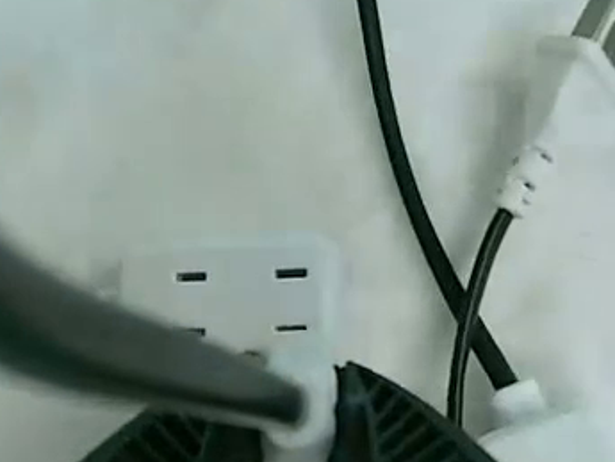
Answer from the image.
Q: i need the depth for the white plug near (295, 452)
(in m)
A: 0.120 meters.
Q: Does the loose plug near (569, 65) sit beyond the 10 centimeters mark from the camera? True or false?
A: True.
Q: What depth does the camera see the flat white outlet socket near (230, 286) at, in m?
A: 0.180 meters.
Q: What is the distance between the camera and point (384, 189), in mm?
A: 189 millimeters.
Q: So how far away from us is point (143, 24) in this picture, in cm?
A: 20.4 centimeters.
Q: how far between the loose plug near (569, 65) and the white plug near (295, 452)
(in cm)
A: 10.4 centimeters.
